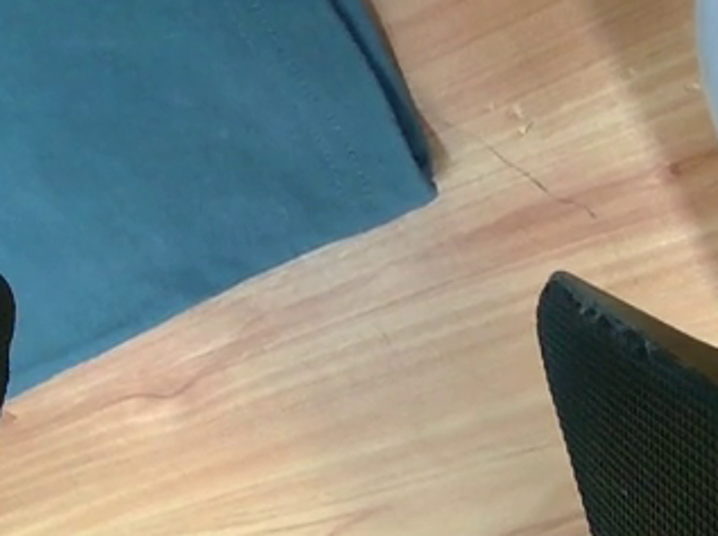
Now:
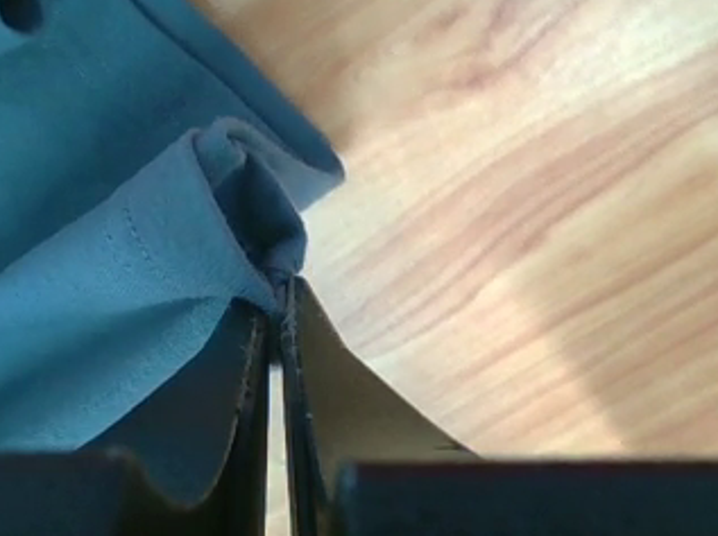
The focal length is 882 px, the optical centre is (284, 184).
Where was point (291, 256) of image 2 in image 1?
moved
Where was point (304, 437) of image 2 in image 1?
on the gripper
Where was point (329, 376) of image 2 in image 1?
on the gripper
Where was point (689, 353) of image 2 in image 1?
out of view
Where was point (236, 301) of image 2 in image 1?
on the gripper
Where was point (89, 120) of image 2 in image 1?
out of view
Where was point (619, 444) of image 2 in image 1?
out of view
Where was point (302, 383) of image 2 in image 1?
on the gripper
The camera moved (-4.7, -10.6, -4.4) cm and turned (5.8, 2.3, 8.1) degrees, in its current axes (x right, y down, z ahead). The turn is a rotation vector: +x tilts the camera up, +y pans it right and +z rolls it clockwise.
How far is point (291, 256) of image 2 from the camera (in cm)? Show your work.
Same point in image 1: it moved, so can't triangulate
Estimated depth ≈ 15.3 cm
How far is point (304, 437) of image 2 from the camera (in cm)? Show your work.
Same point in image 1: it moves with the camera, so can't triangulate
Estimated depth ≈ 8.3 cm
